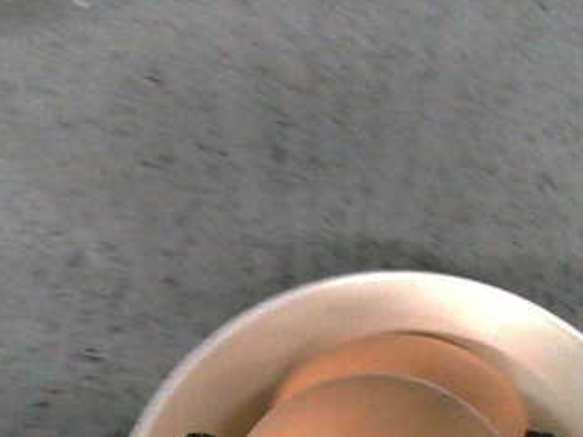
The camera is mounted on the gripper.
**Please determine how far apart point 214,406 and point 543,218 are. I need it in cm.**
Approx. 11.5 cm.

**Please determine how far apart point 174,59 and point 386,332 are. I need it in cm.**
Approx. 12.8 cm.

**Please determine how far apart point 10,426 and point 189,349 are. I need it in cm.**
Approx. 5.1 cm.

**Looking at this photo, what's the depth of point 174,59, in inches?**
Approx. 9.6 in.

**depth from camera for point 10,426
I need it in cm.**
Approx. 18.8 cm.

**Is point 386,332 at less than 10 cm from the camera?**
No.

